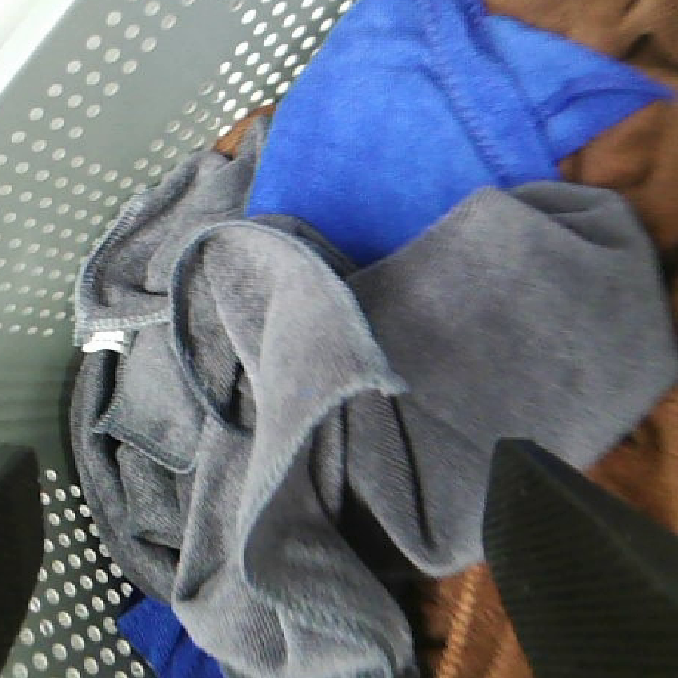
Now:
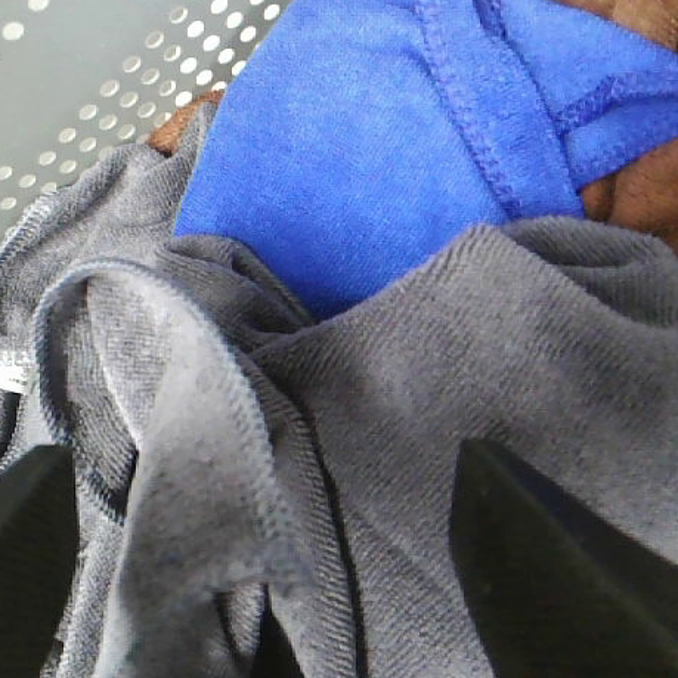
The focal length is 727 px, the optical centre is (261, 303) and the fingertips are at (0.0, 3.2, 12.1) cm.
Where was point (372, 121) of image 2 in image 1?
[397, 121]
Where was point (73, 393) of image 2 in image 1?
[192, 329]
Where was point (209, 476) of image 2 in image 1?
[325, 344]
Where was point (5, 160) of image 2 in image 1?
[112, 165]
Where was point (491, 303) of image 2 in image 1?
[498, 236]
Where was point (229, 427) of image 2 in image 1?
[335, 314]
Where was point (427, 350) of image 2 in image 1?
[456, 272]
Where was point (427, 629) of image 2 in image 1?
[467, 474]
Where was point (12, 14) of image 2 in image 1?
[130, 54]
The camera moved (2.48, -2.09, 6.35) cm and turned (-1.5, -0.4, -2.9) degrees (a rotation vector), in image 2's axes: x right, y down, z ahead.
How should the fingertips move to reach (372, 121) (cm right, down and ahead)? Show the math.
Same point in image 1: (397, 121)
Lens distortion: small
Corrected for the turn = (397, 121) rotated by (1.5, 0.4, 2.9) degrees = (413, 108)
Shift in x = 413 − 372 = 41 px
Pixels from centre = 413 − 261 = 152 px
Depth = (focal length × move right − pixels from centre × move ahead) ÷ shift = (727 × 2.48 − 152 × 6.35) ÷ 41 = (1802.96 − 965.2) ÷ 41 = 837.76 ÷ 41 = 20.4 cm
Right of the camera = (x − centre x) × depth ÷ focal length = (372 − 261) × 20.4 ÷ 727 = 3.1 cm
Down from the camera = (y − centre y) × depth ÷ focal length = (121 − 303) × 20.4 ÷ 727 = -5.1 cm
From the fingertips = (right, down, depth) − fingertips = (3.1, -5.1, 20.4) − (0.0, 3.2, 12.1) = (3.1, -8.3, 8.3) cm
Would the fingertips close on that exact spot? no
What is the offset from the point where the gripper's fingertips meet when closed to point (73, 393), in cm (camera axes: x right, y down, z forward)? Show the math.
Same point in image 1: (192, 329)
Lens distortion: small
Corrected for the turn = (192, 329) rotated by (1.5, 0.4, 2.9) degrees = (196, 307)
Shift in x = 196 − 73 = 123 px
Pixels from centre = 196 − 261 = -65 px
Depth = (focal length × move right − pixels from centre × move ahead) ÷ shift = (727 × 2.48 − (-65) × 6.35) ÷ 123 = (1802.96 − (-412.75)) ÷ 123 = 2215.71 ÷ 123 = 18.0 cm
Right of the camera = (x − centre x) × depth ÷ focal length = (73 − 261) × 18.0 ÷ 727 = -4.7 cm
Down from the camera = (y − centre y) × depth ÷ focal length = (393 − 303) × 18.0 ÷ 727 = 2.2 cm
From the fingertips = (right, down, depth) − fingertips = (-4.7, 2.2, 18.0) − (0.0, 3.2, 12.1) = (-4.7, -1.0, 5.9) cm
Would the fingertips close on that exact spot? no
